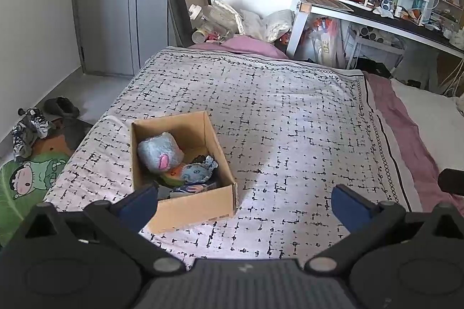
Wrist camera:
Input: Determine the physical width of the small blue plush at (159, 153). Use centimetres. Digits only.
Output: 7.2
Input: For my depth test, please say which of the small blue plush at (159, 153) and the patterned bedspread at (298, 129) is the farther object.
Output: patterned bedspread
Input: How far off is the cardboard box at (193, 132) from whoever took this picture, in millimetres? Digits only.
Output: 550
